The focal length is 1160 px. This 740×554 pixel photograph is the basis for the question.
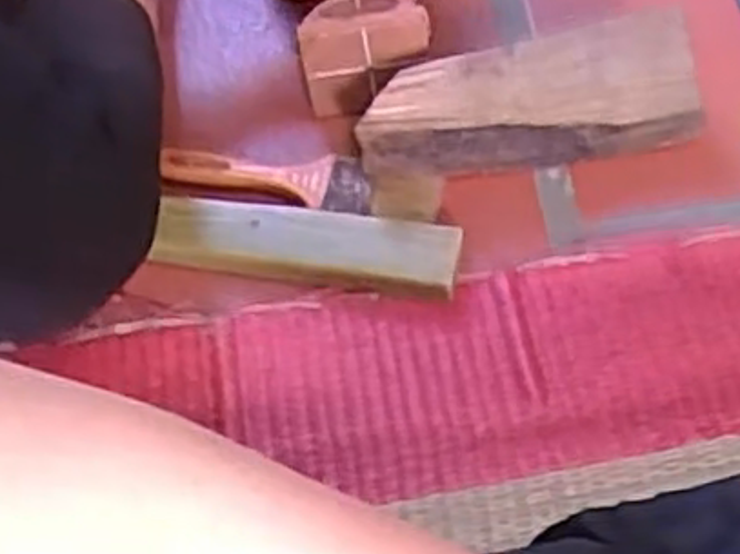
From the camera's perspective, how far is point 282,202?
0.657 meters

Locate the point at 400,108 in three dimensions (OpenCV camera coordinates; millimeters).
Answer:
(17, -90, 616)

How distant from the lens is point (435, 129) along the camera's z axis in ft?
2.057

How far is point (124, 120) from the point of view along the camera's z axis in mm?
575

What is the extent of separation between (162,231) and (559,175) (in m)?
0.221

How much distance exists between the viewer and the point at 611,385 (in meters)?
0.581

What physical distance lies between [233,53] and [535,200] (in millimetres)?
214

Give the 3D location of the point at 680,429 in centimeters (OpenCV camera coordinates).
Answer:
(15.6, 7.7, 57.3)

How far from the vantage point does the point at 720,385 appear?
58.6cm

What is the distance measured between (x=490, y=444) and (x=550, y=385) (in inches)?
1.66

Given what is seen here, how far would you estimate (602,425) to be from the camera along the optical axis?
1.881ft

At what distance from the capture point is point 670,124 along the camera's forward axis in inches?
25.34

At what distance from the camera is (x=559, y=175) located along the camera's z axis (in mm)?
660

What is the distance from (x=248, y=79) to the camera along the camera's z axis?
28.31 inches

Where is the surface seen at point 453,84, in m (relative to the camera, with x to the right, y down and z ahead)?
(0.046, -0.105, 0.625)

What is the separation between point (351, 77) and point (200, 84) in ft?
0.379
